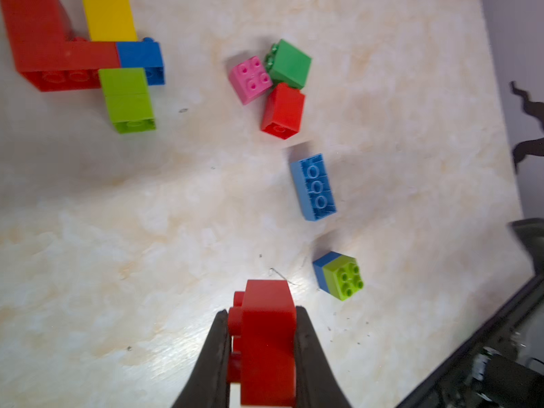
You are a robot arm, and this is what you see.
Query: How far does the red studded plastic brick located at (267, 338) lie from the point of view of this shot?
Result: 0.08 meters
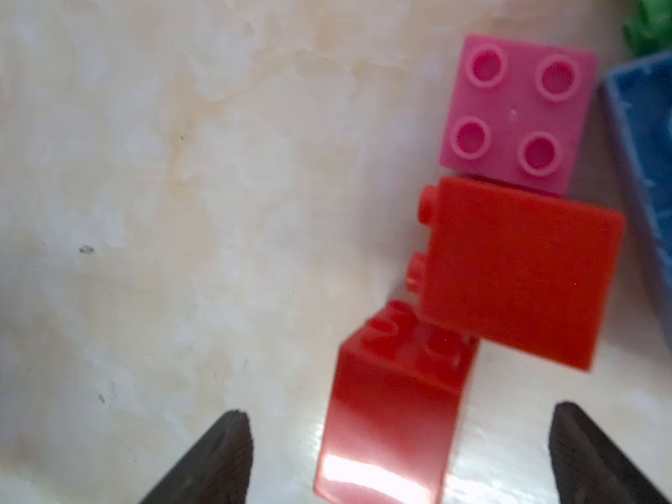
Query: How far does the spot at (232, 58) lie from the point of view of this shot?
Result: 0.15 meters
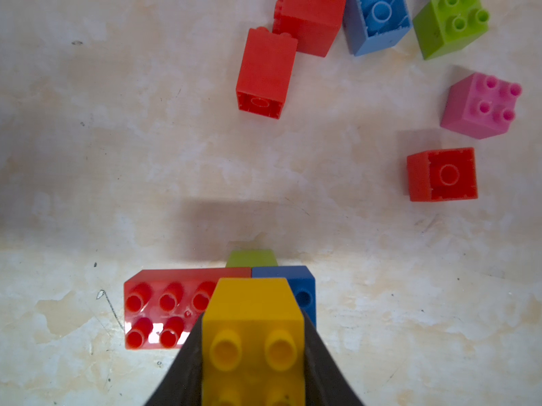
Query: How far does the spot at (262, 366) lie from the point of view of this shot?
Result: 0.07 meters
